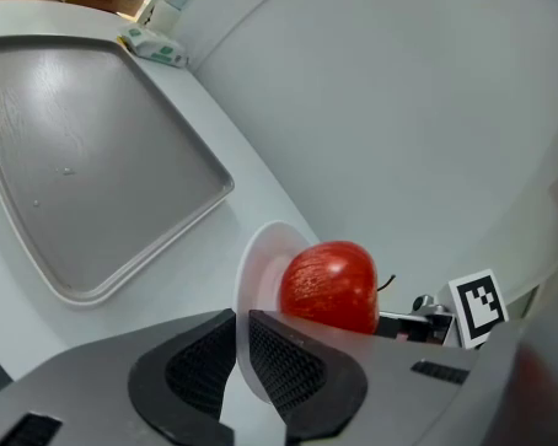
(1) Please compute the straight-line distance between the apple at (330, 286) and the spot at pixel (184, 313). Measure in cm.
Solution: About 14.0 cm, straight-line.
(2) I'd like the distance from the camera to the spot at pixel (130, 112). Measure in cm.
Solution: The camera is 18.1 cm from the spot at pixel (130, 112).
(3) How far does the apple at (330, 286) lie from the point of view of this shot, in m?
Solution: 0.126 m or so.
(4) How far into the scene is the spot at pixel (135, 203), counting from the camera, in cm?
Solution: Looks like 15.5 cm.
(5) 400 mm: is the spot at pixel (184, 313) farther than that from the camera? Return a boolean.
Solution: false
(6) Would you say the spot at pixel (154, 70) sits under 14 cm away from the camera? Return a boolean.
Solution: false
